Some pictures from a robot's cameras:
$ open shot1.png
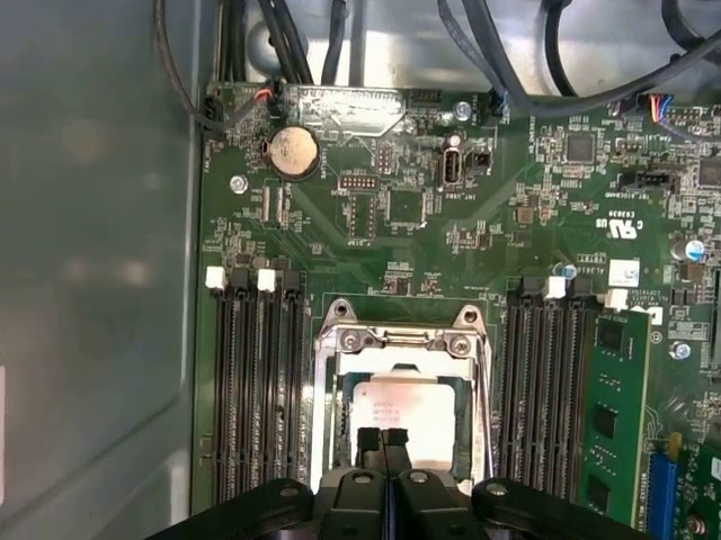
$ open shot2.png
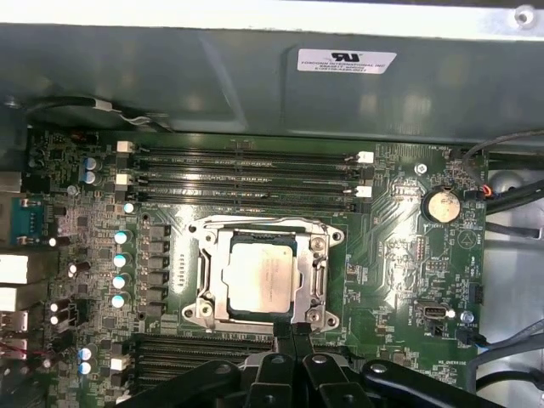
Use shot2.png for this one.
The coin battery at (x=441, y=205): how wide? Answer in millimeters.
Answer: 24
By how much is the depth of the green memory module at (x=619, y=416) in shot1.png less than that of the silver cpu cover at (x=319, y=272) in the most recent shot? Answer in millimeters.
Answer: 44
